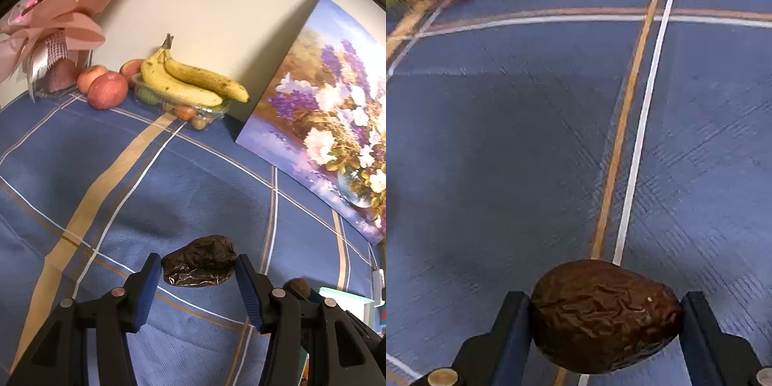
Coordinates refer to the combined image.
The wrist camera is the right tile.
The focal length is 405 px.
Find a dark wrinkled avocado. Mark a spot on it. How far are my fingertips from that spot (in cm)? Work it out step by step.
Where the fingertips would meet: pixel (604, 309), depth ≈ 12.9 cm
Dark wrinkled avocado: pixel (604, 324), depth ≈ 10.6 cm
Forward = object depth - fingertip depth = 10.6 - 12.9 = -2.3 cm
Right of the fingertips ≈ 0.0 cm
Down from the fingertips ≈ -0.2 cm
Total distance = sqrt(forward^2 + right^2 + down^2) = sqrt((-2.3)^2 + 0.0^2 + (-0.2)^2) = 2.3 cm
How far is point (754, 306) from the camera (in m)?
0.14
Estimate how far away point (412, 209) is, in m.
0.20
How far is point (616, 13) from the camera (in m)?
0.23
